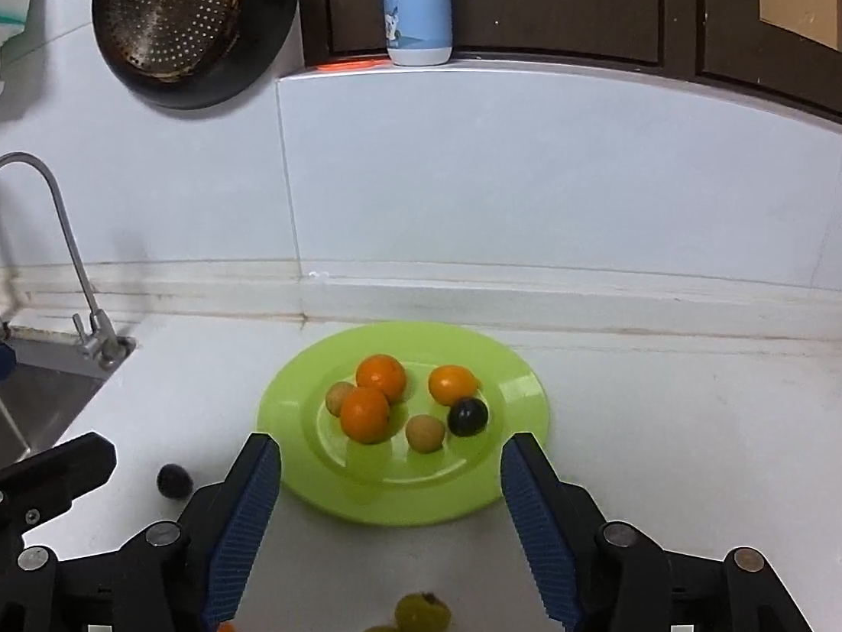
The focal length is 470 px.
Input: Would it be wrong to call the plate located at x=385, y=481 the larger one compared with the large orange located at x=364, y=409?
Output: No.
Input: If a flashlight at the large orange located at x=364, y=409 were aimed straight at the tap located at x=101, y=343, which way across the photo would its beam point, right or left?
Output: Left.
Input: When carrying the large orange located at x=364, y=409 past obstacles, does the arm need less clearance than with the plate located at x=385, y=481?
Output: Yes.
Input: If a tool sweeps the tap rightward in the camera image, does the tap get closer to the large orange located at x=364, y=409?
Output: Yes.
